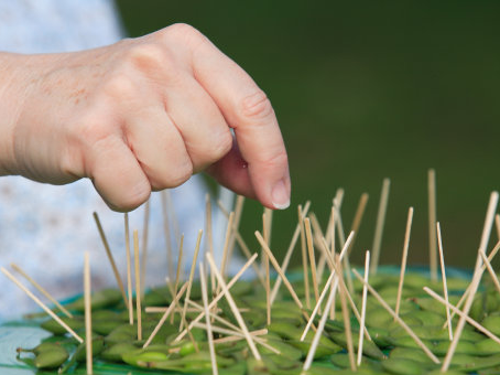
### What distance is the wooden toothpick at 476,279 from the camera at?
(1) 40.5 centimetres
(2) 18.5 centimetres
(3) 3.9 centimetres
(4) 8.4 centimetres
(1)

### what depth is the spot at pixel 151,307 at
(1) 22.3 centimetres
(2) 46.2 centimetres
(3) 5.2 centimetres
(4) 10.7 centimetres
(2)

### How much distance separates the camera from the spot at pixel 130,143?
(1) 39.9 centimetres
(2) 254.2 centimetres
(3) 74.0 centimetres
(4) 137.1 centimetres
(1)

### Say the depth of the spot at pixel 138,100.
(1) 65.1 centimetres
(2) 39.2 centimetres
(2)

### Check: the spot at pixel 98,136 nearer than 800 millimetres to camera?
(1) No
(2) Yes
(2)

